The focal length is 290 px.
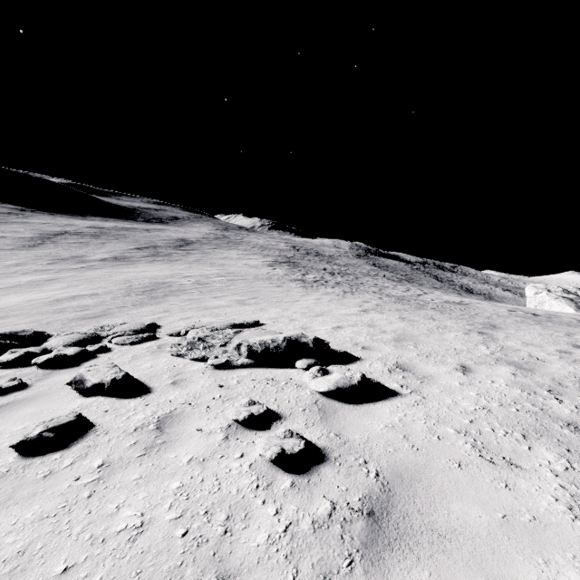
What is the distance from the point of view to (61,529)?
94.0 inches

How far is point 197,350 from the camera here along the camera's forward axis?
6.63 m

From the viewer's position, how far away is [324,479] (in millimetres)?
2779

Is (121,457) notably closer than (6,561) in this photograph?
No

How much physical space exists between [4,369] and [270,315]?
7604 mm

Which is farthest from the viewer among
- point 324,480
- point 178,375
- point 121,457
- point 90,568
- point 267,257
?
point 267,257

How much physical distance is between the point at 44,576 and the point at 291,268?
128 ft

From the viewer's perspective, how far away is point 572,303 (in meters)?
39.0

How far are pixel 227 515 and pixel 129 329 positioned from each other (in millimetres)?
7947

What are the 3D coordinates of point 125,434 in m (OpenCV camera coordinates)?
(-2.10, 1.85, 3.71)

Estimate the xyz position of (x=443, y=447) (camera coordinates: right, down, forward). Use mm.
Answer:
(1686, 1726, 3184)

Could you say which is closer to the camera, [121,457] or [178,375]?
[121,457]

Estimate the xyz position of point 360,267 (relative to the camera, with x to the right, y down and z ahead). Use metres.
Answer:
(14.68, -4.64, 60.62)

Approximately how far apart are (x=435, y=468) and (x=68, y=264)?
116 feet

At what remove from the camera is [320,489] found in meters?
2.66

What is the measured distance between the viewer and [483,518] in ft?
7.55

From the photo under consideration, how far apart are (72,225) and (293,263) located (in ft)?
139

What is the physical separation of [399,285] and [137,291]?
32431 millimetres

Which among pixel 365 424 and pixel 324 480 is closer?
pixel 324 480

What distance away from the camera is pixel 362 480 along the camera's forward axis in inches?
108

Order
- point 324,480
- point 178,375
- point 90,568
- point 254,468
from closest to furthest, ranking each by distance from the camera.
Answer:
point 90,568 < point 324,480 < point 254,468 < point 178,375

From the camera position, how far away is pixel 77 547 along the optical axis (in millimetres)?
2219

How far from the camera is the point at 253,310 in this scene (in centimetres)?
1280
